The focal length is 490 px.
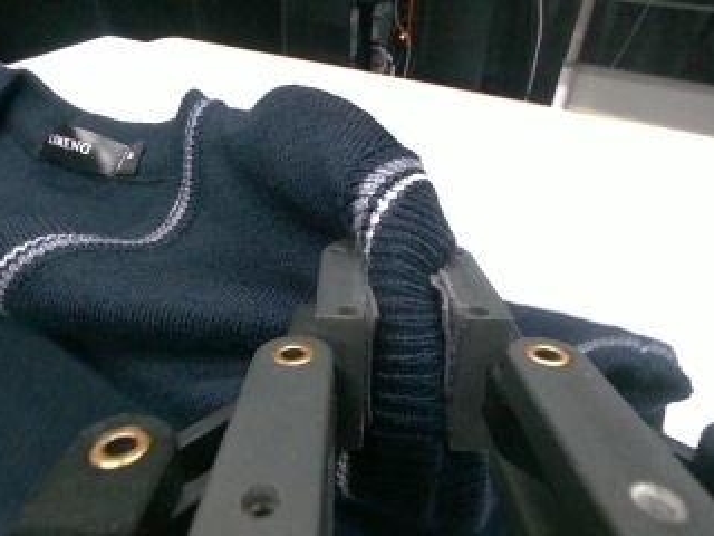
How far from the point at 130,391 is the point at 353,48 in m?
1.715

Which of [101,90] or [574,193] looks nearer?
[574,193]

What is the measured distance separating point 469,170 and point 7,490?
12.13 inches

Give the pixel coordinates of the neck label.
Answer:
(90, 152)

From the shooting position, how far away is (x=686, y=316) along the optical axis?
23.7 centimetres

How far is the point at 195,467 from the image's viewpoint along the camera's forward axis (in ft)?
0.219

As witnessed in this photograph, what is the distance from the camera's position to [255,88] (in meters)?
0.477

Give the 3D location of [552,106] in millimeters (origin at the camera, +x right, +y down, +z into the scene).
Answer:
(635, -526, 1576)

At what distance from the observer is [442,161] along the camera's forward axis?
359mm

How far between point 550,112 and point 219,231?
1.359 ft

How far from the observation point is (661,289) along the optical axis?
252mm

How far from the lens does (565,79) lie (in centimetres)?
150.5

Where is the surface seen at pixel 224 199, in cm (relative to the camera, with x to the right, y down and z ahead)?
(-4.7, -2.4, 17.3)

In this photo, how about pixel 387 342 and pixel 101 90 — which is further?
pixel 101 90

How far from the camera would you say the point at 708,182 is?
335 millimetres

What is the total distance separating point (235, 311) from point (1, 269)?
81 mm

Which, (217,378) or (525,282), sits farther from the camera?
(525,282)

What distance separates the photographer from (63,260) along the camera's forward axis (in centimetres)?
16.0
